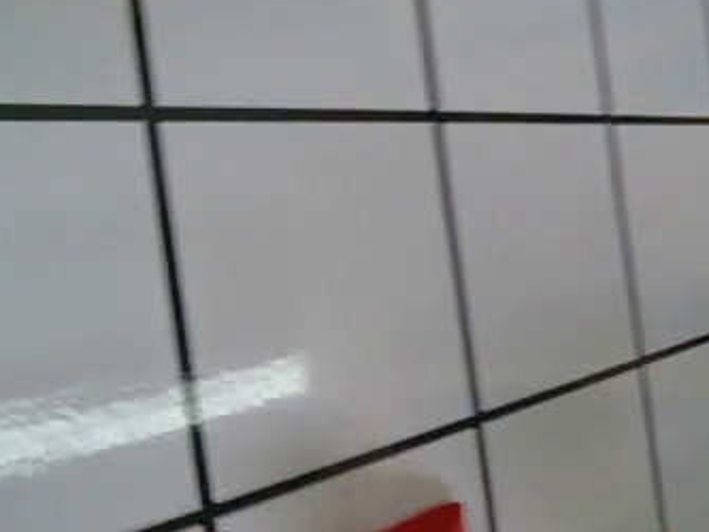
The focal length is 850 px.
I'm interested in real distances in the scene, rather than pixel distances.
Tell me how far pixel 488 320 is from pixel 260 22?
120 mm

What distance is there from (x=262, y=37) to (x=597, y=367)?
0.580ft

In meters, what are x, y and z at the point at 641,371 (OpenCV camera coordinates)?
(0.118, 0.043, 0.336)

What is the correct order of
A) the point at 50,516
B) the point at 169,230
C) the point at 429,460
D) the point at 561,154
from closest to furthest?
the point at 50,516 < the point at 169,230 < the point at 429,460 < the point at 561,154

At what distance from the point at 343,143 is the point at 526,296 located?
92 millimetres

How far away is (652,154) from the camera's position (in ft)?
1.165

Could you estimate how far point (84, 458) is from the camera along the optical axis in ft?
0.637

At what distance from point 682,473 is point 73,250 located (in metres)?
0.271

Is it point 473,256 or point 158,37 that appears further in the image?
point 473,256

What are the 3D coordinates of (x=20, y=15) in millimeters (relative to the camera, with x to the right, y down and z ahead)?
(-74, -56, 193)

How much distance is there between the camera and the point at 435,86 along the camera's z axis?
0.900ft

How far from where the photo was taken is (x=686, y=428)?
355 mm

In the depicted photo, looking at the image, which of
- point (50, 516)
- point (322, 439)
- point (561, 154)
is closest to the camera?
point (50, 516)

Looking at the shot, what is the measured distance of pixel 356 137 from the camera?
252 mm

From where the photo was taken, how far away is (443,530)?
0.259 metres

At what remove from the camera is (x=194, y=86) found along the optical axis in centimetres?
21.9

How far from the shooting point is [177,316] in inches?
8.33

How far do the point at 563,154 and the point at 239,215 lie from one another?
14.4cm

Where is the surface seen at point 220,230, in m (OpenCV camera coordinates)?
(-0.034, -0.009, 0.221)

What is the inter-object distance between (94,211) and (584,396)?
0.194 metres

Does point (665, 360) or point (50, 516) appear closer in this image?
point (50, 516)

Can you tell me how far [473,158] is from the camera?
0.927ft

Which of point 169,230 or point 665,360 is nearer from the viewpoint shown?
point 169,230
